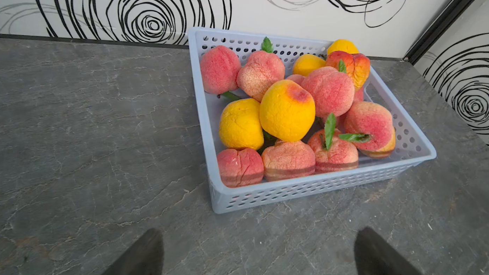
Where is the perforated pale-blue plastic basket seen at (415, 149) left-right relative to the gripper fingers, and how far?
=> 9.8 inches to the right
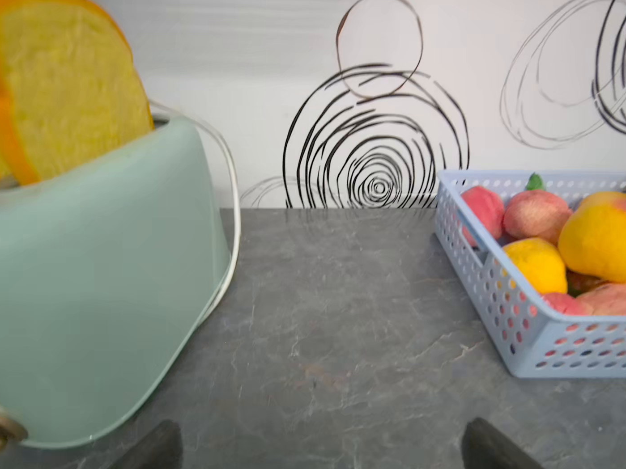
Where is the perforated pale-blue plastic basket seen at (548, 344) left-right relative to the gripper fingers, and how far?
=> 6.9 inches to the right
